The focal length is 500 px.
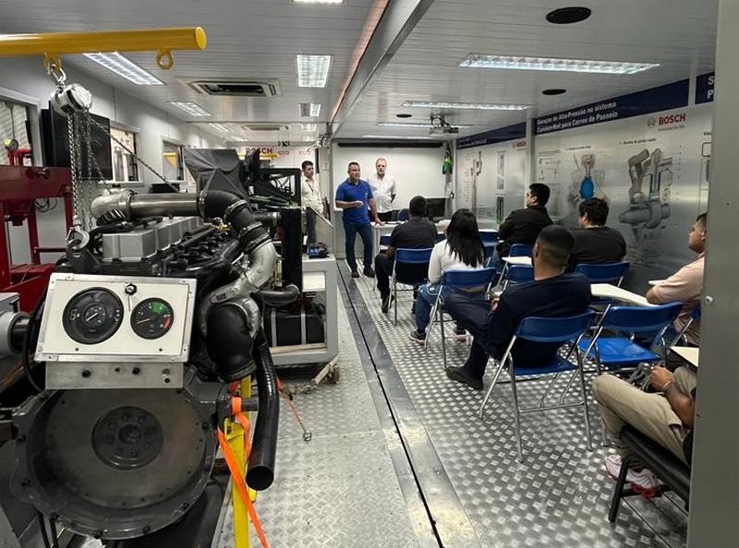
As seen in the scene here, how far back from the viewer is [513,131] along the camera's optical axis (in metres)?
8.08

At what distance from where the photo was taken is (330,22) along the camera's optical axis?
12.3 ft

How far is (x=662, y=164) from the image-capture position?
16.4 ft

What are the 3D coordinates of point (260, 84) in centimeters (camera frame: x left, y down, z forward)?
(131, -229, 603)

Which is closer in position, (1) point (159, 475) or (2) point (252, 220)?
(1) point (159, 475)

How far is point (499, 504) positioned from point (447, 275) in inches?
72.2

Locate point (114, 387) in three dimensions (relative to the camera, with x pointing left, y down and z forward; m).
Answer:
(0.61, 0.27, 1.19)

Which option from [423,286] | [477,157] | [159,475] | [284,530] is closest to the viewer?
[159,475]

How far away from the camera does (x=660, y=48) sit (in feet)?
12.1

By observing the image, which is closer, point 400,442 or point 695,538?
point 695,538

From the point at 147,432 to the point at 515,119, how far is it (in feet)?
24.1

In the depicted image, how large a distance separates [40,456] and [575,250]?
4045mm

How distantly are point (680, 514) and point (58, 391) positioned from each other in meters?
2.38

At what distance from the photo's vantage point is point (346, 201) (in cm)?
696

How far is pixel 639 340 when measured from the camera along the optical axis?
10.5 feet

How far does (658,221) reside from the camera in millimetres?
5109

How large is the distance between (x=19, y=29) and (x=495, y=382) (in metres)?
4.41

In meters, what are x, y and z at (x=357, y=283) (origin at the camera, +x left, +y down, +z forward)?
(0.17, 0.13, 6.64)

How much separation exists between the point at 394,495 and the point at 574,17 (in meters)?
2.86

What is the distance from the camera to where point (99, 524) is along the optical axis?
130 cm

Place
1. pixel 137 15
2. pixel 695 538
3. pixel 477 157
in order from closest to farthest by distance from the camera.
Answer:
pixel 695 538 < pixel 137 15 < pixel 477 157

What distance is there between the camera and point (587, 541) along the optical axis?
6.44ft

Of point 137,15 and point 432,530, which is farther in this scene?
point 137,15
